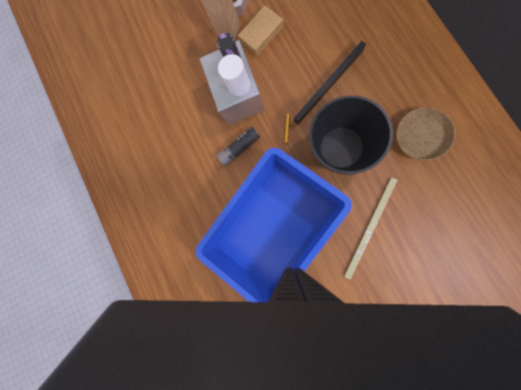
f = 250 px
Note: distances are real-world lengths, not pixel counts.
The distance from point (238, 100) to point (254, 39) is 12 centimetres.
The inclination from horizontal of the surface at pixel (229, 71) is 0 deg.
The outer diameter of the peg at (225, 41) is 2 centimetres.
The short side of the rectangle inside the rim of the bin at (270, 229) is 11 centimetres.
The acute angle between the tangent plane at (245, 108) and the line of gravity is 0 deg.
